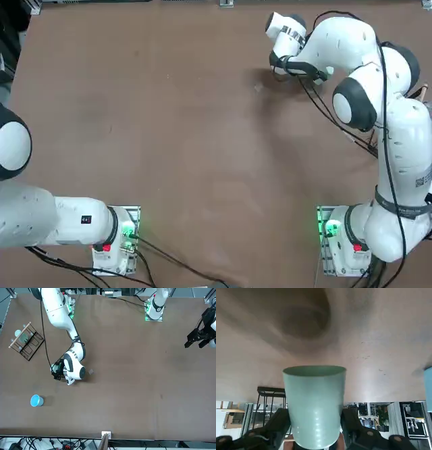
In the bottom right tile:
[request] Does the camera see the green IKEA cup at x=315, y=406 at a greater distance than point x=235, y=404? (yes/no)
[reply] no
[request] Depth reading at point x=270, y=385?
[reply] about 41.3 cm
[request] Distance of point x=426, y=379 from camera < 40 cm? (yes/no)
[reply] yes
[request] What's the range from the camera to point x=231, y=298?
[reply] about 11.3 cm
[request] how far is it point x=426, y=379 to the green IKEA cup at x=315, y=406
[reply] about 26.1 cm
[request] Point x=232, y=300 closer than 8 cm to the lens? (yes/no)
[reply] no
